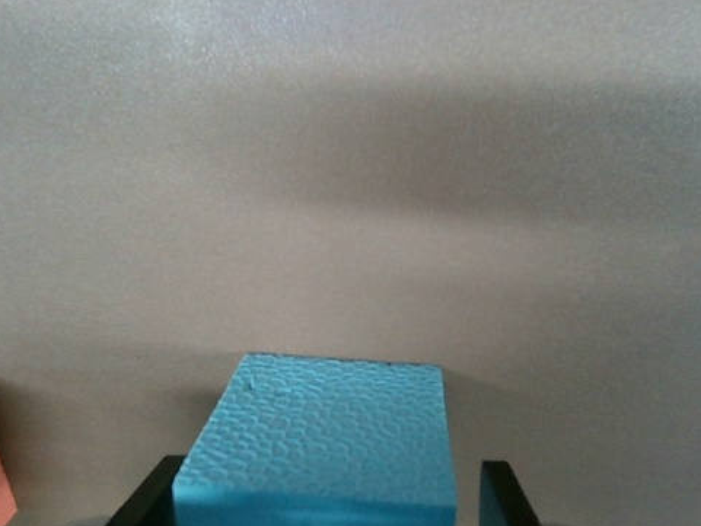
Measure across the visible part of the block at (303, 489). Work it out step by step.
Physical size ≈ 5.8 cm
Endpoints: (174, 489), (453, 489)
Apparent size = 453 − 174 = 279 px
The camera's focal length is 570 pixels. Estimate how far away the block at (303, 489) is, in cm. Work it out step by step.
Depth = focal length × physical size / apparent size = 570 × 5.8 / 279 = 11.8 cm
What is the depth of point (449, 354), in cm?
16.6
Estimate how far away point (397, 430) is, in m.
0.138
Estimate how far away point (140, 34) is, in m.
0.138
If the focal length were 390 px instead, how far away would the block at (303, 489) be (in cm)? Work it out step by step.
Depth = focal length × physical size / apparent size = 390 × 5.8 / 279 = 8.1 cm
